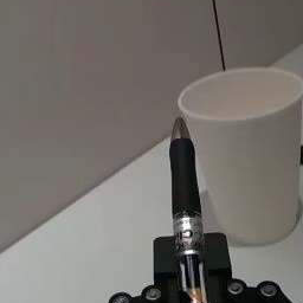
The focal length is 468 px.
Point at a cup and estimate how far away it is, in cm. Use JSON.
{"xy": [245, 154], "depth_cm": 29.8}
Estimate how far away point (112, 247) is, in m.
0.36
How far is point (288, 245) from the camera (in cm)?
33.4
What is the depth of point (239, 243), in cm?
34.3
